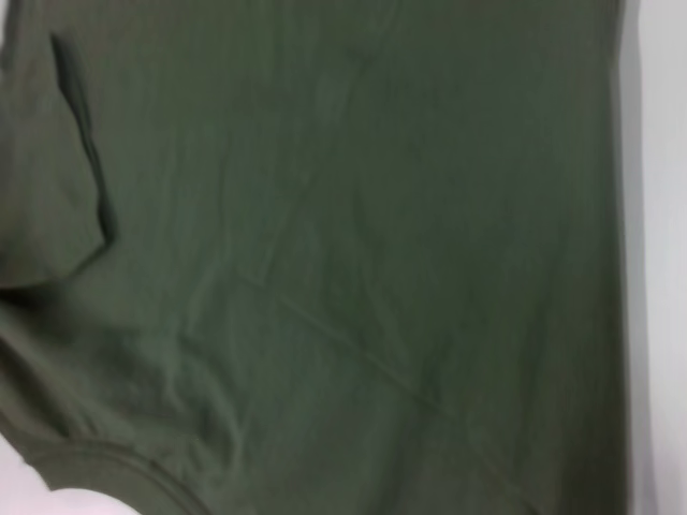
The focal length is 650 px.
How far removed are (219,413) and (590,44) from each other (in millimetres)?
232

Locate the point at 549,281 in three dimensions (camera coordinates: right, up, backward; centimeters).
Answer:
(6.9, -0.8, -22.5)

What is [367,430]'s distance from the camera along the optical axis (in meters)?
0.265

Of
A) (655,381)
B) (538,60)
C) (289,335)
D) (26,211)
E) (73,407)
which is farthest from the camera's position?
(26,211)

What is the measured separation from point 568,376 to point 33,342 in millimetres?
364

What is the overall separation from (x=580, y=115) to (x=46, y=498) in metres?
0.391

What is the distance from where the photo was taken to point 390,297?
0.265 meters

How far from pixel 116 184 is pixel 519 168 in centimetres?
26.7

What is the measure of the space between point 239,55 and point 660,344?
25.0 cm

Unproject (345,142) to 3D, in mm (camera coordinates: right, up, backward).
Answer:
(-2, 53, -291)

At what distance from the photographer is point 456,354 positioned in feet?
0.799

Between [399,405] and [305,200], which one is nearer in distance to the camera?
[399,405]

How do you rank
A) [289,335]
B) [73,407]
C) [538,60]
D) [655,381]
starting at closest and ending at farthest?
[655,381]
[538,60]
[289,335]
[73,407]

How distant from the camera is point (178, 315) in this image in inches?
13.87

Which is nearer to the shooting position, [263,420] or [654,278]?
[654,278]

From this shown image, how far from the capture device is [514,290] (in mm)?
232

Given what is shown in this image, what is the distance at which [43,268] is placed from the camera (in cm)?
44.6

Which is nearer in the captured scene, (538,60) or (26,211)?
(538,60)

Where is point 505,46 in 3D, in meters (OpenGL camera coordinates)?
(0.058, 0.080, -0.247)

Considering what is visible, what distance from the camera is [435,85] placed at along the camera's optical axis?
264 millimetres

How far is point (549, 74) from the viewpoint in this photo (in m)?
0.234

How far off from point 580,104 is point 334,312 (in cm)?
12.8

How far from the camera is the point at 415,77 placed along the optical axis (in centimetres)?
27.1
